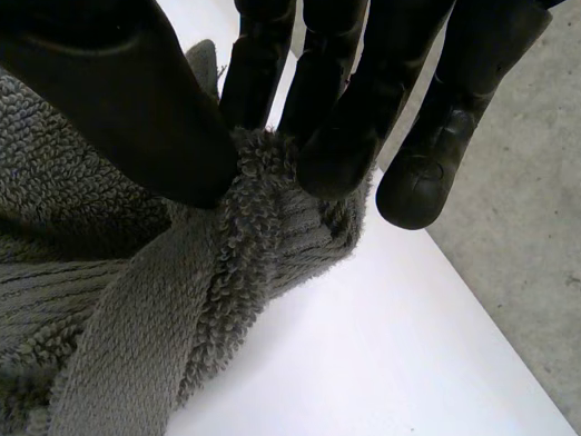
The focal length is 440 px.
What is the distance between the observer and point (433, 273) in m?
0.519

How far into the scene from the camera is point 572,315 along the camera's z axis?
54.2cm

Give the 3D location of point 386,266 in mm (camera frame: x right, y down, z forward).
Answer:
(91, 46, 420)

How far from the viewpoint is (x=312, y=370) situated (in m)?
0.247

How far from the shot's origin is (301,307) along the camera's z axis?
0.279m

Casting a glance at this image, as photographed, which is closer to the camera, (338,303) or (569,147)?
(338,303)

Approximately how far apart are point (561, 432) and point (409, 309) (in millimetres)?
292

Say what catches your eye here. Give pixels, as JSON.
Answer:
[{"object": "towel", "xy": [89, 303]}]

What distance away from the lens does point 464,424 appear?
33.4 cm

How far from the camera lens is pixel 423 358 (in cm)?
35.6

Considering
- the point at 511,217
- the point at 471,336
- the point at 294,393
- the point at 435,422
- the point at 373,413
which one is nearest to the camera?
the point at 294,393

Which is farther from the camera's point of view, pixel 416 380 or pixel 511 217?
pixel 511 217

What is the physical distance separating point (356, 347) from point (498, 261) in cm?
36.2

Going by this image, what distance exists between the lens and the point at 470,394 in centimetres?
37.9

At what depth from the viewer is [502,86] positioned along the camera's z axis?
21.67 inches

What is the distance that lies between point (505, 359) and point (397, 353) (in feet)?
0.874

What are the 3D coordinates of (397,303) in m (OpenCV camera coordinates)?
(0.094, 0.075, 0.388)

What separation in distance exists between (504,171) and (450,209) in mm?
81
